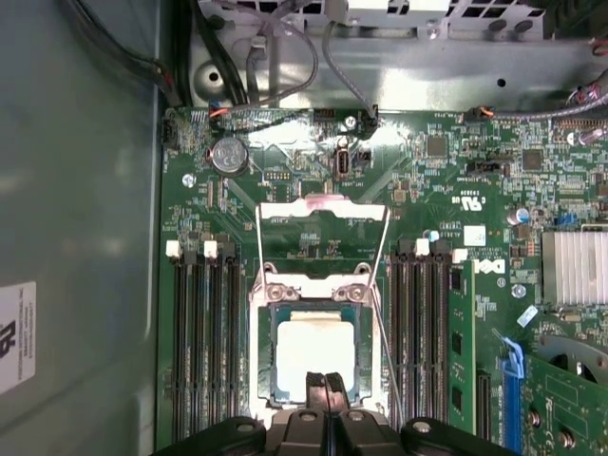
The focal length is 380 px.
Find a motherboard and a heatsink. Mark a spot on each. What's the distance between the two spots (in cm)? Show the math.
Motherboard: at (416, 256), depth ≈ 21.1 cm
Heatsink: at (575, 256), depth ≈ 21.3 cm
Offset across the image ≈ 9.2 cm
Depth offset = 21.3 − 21.1 = 0.2 cm
Straight-line distance = √(offset across the image² + depth offset²) = √(9.2² + 0.2²) = 9.2 cm
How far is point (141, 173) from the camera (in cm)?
19.8
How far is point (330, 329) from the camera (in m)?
0.210
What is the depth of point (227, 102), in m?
0.238
